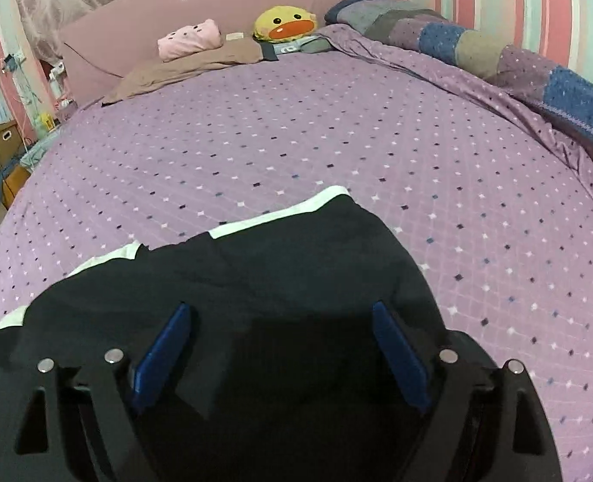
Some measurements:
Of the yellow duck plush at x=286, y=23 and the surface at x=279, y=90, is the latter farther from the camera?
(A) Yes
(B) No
(B)
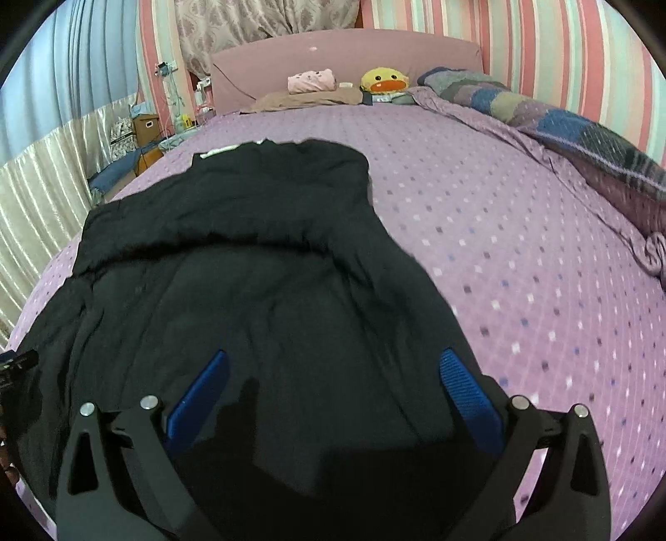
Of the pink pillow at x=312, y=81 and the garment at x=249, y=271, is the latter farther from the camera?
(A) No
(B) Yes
(A)
